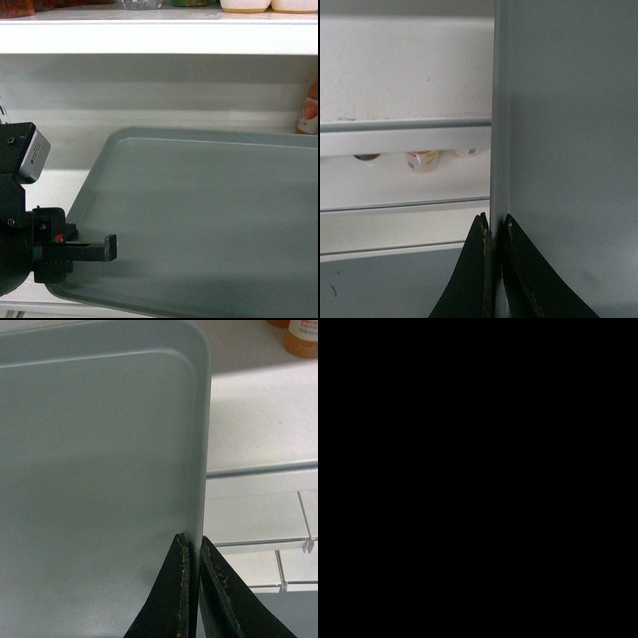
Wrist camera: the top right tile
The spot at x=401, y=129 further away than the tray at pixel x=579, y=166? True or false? true
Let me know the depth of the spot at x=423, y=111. 24.3 cm
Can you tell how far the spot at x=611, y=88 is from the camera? 12.7 cm
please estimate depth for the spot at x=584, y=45 13.1 cm
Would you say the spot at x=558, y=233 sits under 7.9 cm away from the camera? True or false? false
